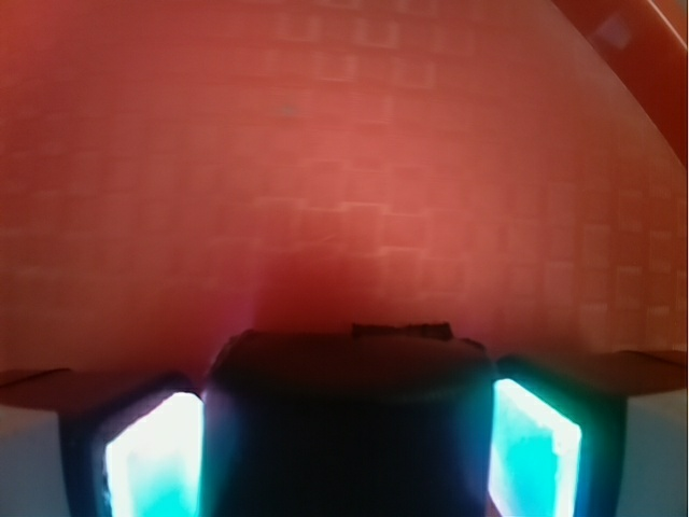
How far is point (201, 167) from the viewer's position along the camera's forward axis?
8.1cm

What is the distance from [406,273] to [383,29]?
0.059 meters

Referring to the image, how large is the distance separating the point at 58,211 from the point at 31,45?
0.043m

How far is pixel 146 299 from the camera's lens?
3.05 inches

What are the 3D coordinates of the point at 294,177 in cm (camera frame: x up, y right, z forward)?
(2.0, -0.8, 8.3)

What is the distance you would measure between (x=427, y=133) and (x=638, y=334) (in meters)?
0.076

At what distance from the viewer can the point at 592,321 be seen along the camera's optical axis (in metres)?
0.085

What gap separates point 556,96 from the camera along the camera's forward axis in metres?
0.086

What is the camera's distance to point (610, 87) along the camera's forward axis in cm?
8.7

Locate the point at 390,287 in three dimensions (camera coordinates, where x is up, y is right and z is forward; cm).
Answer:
(-0.5, 1.5, 8.3)

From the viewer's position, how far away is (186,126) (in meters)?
0.081

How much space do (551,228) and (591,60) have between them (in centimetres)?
4.8

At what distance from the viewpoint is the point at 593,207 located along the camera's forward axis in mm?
87

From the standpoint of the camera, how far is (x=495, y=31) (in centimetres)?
8.5

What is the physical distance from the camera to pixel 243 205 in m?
0.082

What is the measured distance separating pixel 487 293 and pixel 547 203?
0.091 feet

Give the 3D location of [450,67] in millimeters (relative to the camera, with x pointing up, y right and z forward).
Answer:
(48, 30, 84)

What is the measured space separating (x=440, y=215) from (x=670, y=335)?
0.243 ft
